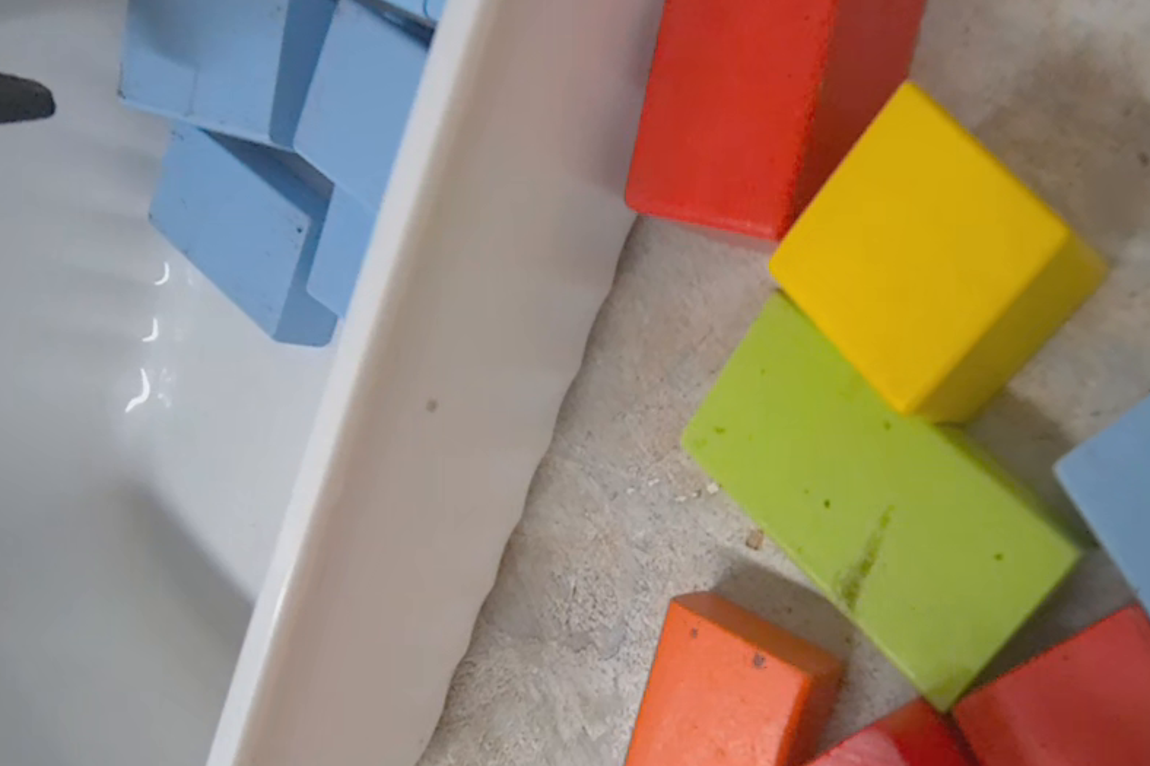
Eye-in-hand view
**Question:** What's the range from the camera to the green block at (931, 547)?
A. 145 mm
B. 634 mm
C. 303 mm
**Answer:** A.

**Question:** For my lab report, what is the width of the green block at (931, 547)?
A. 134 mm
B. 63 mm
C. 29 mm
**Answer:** C.

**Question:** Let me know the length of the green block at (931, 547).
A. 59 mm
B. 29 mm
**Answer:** A.

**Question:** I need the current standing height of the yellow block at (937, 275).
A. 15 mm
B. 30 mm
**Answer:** B.

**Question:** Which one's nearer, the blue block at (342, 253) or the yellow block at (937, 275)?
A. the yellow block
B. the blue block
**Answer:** A.

